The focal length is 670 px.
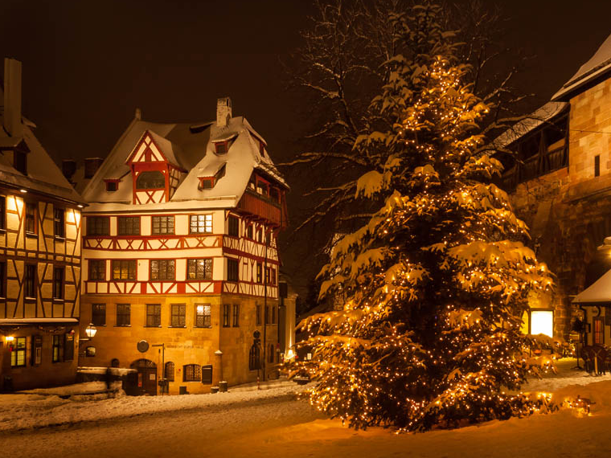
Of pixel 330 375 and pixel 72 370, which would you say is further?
pixel 72 370

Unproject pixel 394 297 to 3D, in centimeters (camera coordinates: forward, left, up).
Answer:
(1245, -168, -130)

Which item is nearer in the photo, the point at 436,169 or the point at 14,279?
the point at 436,169

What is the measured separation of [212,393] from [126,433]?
1709 cm

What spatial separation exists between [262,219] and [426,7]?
84.9ft

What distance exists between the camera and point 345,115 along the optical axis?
63.2 ft

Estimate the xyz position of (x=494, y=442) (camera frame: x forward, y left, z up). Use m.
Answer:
(9.88, -2.87, -3.23)

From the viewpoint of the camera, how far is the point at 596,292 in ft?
88.4

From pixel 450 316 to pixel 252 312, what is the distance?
96.0 feet

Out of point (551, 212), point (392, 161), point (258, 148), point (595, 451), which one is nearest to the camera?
point (595, 451)

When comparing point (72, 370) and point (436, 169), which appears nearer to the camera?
point (436, 169)

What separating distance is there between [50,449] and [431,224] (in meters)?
9.27

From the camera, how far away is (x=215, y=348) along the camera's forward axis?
36.0m

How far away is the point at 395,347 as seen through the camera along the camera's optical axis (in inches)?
486

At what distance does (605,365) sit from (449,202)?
1367 centimetres

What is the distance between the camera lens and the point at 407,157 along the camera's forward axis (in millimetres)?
13647

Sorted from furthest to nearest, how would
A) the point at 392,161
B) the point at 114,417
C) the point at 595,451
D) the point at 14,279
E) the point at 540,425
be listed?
1. the point at 14,279
2. the point at 114,417
3. the point at 392,161
4. the point at 540,425
5. the point at 595,451

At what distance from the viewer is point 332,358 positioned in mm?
12992

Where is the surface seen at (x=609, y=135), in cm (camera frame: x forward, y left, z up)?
(2894, -1351, 417)

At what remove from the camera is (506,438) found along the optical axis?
10106 millimetres

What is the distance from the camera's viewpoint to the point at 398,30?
17.3 metres

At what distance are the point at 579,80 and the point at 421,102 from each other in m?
20.5

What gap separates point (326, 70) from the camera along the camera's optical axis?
19052 mm
